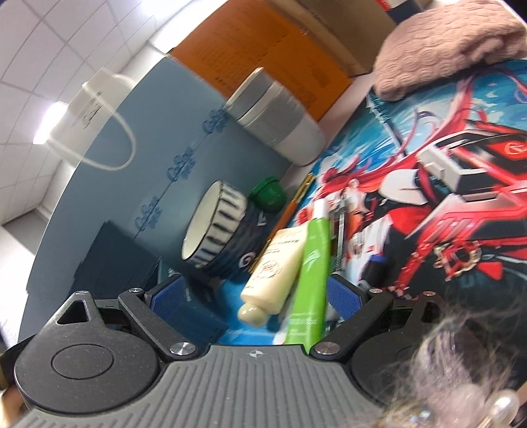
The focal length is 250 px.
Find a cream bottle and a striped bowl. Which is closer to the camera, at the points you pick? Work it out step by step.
Cream bottle: at (264, 295), depth ≈ 20.0 cm
Striped bowl: at (220, 211), depth ≈ 26.5 cm
Compare the depths: 20.0 < 26.5
Closer to the camera: cream bottle
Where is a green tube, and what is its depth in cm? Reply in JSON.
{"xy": [308, 314], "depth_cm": 17.2}
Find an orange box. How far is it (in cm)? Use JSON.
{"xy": [244, 36], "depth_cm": 34.5}
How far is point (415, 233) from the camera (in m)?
0.148
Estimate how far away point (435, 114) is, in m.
0.182
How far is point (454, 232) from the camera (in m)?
0.121
